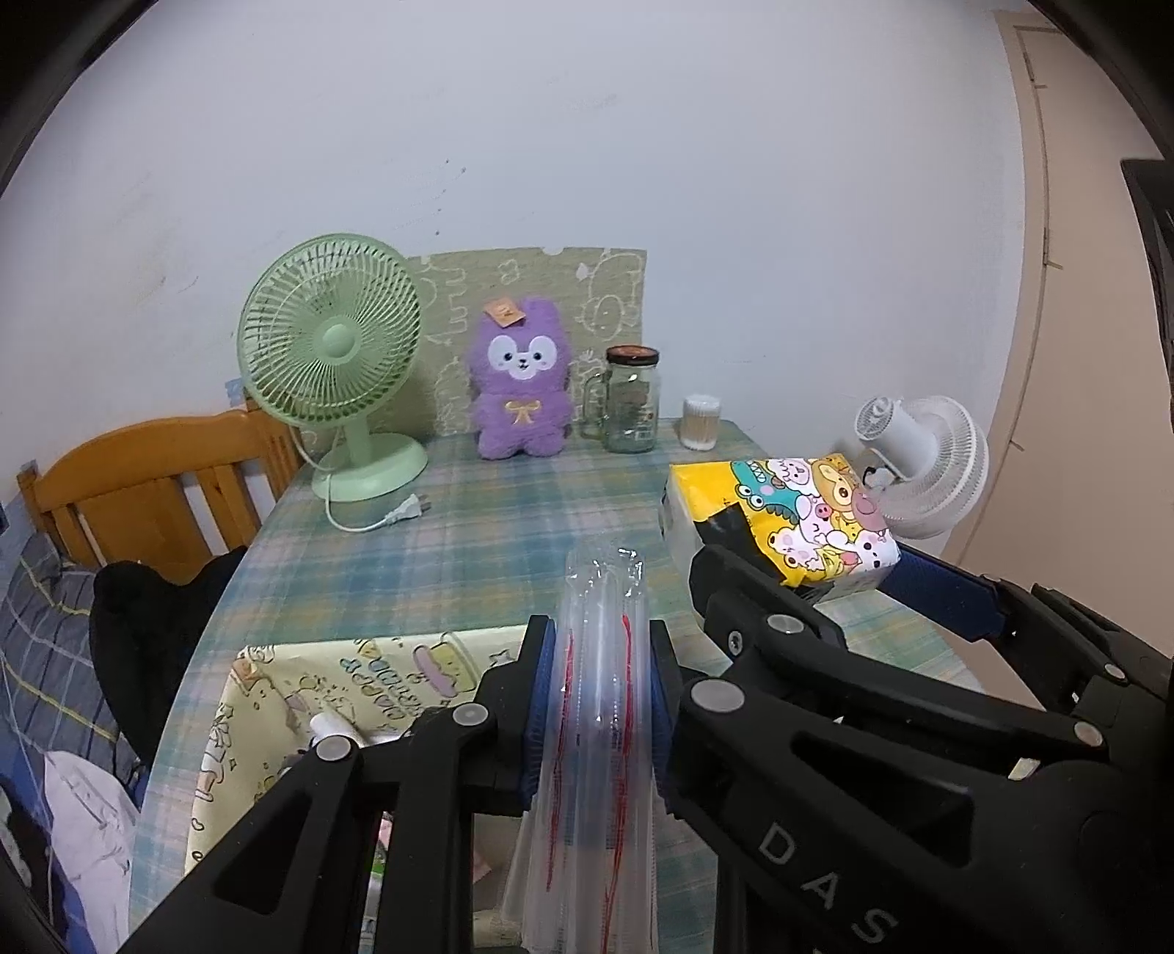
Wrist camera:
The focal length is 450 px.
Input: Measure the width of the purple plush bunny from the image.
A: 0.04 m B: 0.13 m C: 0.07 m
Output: B: 0.13 m
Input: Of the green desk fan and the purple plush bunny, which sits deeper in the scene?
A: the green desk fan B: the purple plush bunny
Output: B: the purple plush bunny
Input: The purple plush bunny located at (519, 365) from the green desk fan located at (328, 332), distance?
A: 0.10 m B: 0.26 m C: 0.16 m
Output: B: 0.26 m
